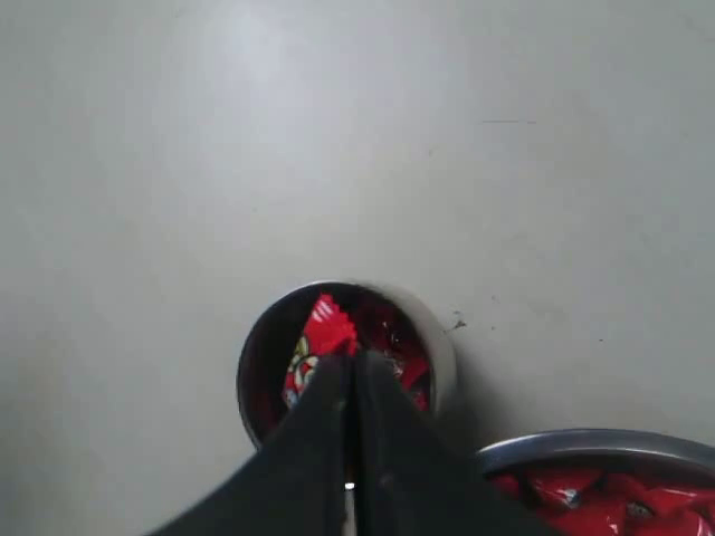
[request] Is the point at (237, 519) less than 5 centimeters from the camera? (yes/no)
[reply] no
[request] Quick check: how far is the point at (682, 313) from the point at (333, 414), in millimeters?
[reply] ~197 millimeters
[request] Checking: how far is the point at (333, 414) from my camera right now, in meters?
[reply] ~0.088 meters
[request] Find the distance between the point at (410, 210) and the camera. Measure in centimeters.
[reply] ~26.6 centimeters
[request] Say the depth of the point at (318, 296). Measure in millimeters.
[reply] ~191 millimeters
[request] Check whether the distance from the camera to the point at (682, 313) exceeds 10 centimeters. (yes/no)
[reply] yes
